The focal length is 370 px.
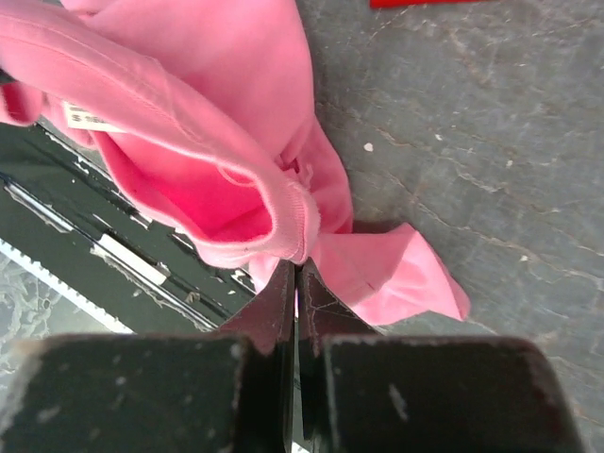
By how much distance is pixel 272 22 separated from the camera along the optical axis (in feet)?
0.806

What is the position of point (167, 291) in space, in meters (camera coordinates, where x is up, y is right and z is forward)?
(-0.059, -0.125, 0.341)

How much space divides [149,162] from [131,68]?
0.050m

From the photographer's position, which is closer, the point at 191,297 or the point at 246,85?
the point at 246,85

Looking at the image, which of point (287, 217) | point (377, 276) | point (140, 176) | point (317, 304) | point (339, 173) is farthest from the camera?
point (339, 173)

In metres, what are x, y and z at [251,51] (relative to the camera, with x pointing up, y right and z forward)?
(0.117, -0.033, 0.242)

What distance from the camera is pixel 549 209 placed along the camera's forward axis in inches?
11.53

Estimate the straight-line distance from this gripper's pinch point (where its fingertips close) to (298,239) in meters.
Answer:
0.020

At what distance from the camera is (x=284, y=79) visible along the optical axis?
254 millimetres

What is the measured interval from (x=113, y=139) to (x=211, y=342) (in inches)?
7.04

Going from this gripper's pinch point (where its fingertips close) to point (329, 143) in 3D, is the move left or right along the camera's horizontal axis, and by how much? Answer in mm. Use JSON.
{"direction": "right", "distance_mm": 24}

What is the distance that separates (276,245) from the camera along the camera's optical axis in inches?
5.16

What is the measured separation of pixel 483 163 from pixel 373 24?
0.139m

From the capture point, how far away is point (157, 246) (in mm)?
334

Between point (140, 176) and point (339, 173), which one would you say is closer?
point (140, 176)

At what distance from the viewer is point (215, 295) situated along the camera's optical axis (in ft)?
1.104

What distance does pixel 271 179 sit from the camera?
5.45 inches

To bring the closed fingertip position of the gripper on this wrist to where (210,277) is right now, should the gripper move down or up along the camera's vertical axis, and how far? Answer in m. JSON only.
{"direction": "down", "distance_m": 0.029}

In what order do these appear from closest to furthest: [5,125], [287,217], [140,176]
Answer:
[287,217]
[140,176]
[5,125]

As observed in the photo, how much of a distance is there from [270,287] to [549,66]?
11.43 inches

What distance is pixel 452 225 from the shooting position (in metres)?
0.303

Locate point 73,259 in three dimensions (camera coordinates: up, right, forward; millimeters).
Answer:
(-29, -215, 343)

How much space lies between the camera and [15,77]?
0.476 ft

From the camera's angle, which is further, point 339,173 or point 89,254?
point 89,254

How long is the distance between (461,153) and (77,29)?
0.860 ft

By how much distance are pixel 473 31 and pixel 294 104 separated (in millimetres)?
148

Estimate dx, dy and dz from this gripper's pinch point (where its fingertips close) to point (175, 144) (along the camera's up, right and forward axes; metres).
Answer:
(0.050, -0.049, -0.004)
